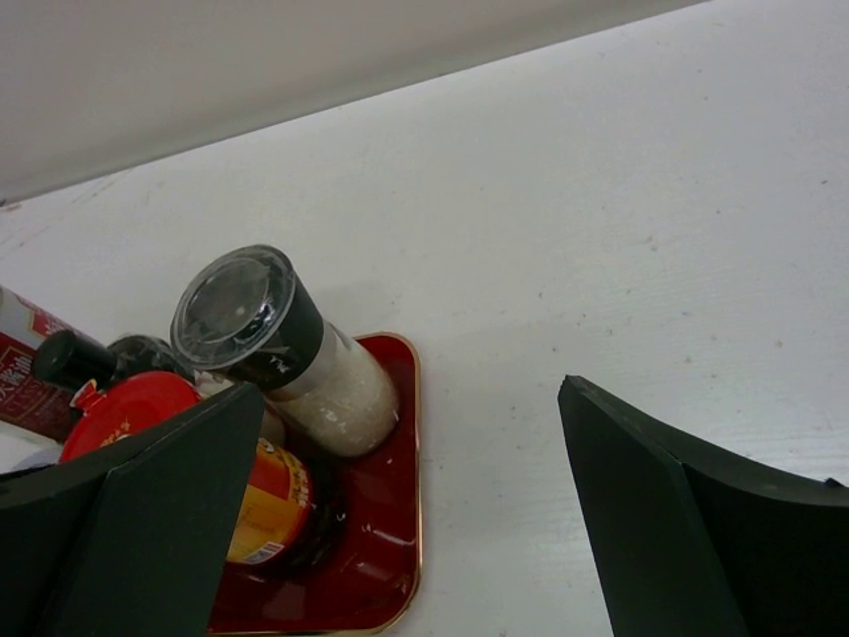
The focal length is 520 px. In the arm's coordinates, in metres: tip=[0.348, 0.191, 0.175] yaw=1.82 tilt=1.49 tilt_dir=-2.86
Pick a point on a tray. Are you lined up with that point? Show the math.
Tray: pixel (361, 591)
Where the gripper would land if lowered straight down: (517, 522)
Offset right in the picture: about -0.085 m
Offset up in the picture: about -0.029 m
Picture right, in the arm's axes = (cos(yaw), sin(yaw)) = (cos(1.82), sin(1.82)) = (-0.247, 0.969)
Picture up, in the arm's axes = (-sin(yaw), cos(yaw)) = (-0.969, -0.247)
Move = offset right * picture right + offset up * picture up = -0.085 * (-0.247, 0.969) + (-0.029) * (-0.969, -0.247) = (0.049, -0.075) m
Target = tip + move = (0.348, 0.191) + (0.049, -0.075) = (0.397, 0.116) m
Distance to move = sqrt(0.049^2 + (-0.075)^2) = 0.090 m
Lined up (within 0.02 m)? 0.090 >= 0.02, so no
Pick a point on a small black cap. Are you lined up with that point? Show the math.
Small black cap: pixel (69, 358)
Where the gripper would land if lowered straight down: (517, 522)
Offset right in the picture: about -0.159 m
Offset up in the picture: about 0.046 m
Picture right, in the arm's axes = (cos(yaw), sin(yaw)) = (cos(1.82), sin(1.82)) = (-0.247, 0.969)
Picture up, in the arm's axes = (-sin(yaw), cos(yaw)) = (-0.969, -0.247)
Move = offset right * picture right + offset up * picture up = -0.159 * (-0.247, 0.969) + 0.046 * (-0.969, -0.247) = (-0.005, -0.165) m
Target = tip + move = (0.348, 0.191) + (-0.005, -0.165) = (0.343, 0.026) m
Distance to move = sqrt((-0.005)^2 + (-0.165)^2) = 0.165 m
Lined up (within 0.02 m)? 0.165 >= 0.02, so no
